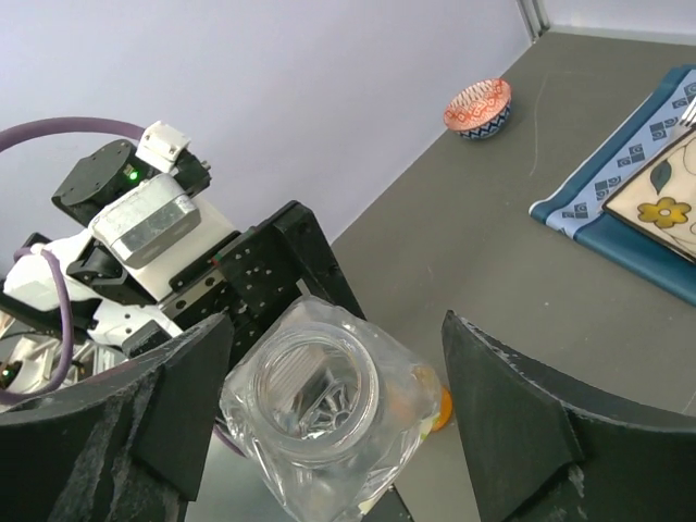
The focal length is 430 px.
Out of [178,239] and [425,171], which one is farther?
[425,171]

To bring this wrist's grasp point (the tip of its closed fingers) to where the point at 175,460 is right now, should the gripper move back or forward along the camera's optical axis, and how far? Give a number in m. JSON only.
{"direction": "back", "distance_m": 0.051}

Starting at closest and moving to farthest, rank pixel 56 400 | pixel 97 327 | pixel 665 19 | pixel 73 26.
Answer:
pixel 56 400, pixel 97 327, pixel 73 26, pixel 665 19

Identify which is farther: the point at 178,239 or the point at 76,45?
the point at 76,45

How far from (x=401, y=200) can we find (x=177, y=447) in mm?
720

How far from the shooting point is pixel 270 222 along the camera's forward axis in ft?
0.793

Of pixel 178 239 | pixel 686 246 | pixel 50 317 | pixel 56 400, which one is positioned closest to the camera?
pixel 56 400

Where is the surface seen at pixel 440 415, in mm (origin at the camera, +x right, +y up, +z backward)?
(110, -179, -503)

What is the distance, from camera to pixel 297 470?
0.152 meters

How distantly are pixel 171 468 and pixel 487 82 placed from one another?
788 mm

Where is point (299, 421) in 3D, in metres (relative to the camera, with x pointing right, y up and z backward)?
(-0.018, -0.058, -0.157)

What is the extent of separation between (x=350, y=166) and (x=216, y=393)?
29.16 inches

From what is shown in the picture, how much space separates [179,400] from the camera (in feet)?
0.327

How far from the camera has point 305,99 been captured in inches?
28.94

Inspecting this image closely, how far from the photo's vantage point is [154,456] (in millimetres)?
87

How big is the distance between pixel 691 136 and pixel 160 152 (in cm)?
58.9

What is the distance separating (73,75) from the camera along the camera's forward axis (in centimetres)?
59.2

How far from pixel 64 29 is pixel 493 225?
65.2 centimetres

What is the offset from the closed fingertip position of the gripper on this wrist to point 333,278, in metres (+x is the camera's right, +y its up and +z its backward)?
(-0.005, 0.012, -0.107)

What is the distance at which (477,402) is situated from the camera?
0.111 meters

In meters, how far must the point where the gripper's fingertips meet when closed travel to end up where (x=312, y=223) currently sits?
0.108

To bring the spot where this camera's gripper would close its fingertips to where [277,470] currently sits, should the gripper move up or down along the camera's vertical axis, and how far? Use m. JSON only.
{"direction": "down", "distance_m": 0.056}

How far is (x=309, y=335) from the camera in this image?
168mm

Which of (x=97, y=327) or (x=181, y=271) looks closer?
(x=181, y=271)

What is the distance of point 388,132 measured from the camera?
0.829 metres

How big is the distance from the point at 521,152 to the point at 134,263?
0.628 m

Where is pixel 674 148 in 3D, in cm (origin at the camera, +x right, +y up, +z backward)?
(39.2, 13.9, -50.5)
